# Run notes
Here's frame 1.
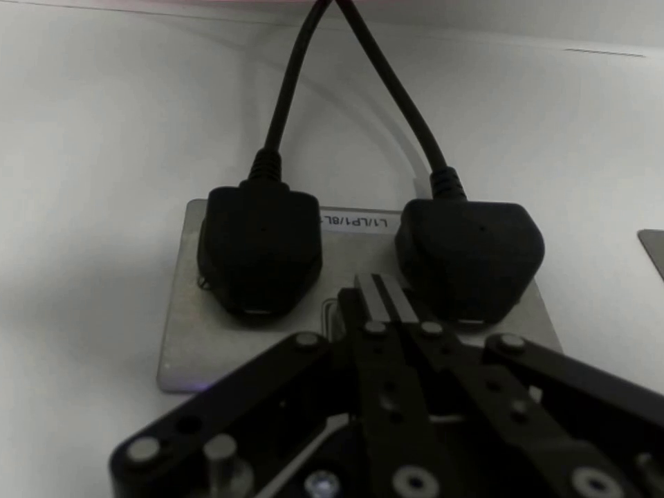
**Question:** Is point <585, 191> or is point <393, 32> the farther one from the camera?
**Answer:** Point <393, 32>

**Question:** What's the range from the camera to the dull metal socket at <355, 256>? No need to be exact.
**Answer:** 197 millimeters

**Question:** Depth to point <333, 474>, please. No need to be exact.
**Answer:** 79 millimeters

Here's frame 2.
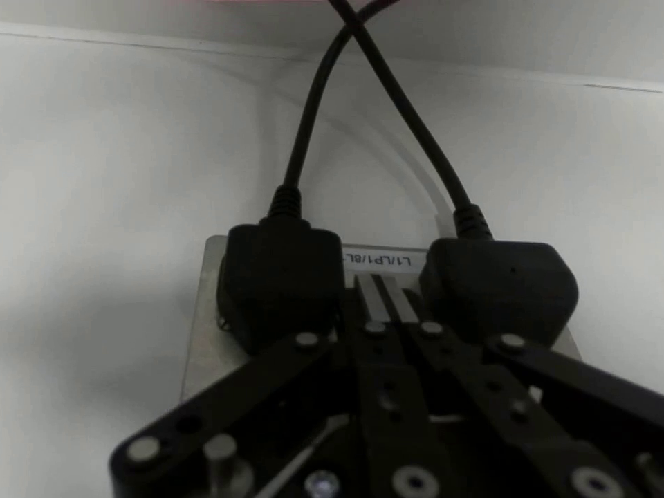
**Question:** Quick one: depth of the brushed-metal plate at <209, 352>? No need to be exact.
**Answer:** 163 millimeters

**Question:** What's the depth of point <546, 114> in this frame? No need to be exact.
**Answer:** 305 millimeters

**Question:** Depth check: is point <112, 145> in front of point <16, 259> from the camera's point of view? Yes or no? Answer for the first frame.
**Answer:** No

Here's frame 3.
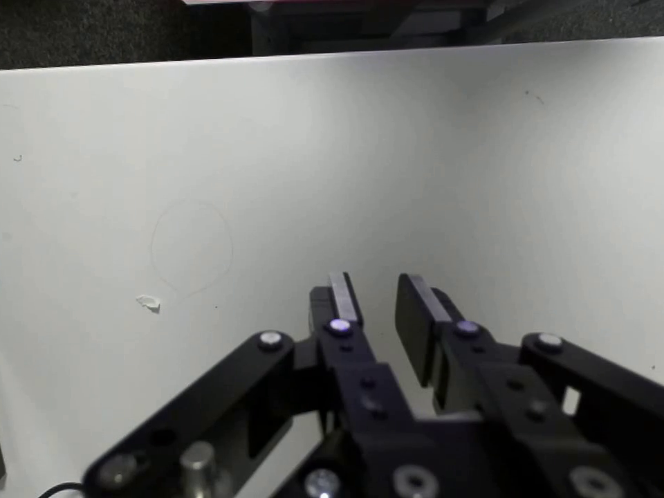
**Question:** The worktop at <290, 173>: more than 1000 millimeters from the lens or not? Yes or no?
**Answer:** No

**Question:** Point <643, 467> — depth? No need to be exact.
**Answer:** 104 millimeters

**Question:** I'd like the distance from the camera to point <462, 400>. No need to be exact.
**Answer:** 112 millimeters

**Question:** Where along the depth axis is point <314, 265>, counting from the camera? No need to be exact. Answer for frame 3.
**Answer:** 458 millimeters

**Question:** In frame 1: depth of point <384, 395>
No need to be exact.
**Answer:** 92 millimeters

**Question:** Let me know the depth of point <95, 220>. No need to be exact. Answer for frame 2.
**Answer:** 196 millimeters

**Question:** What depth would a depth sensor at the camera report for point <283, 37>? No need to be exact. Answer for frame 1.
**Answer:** 297 millimeters

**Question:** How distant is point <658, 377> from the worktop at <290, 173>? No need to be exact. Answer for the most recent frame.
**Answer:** 412 millimeters

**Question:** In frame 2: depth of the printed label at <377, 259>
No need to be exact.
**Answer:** 205 millimeters

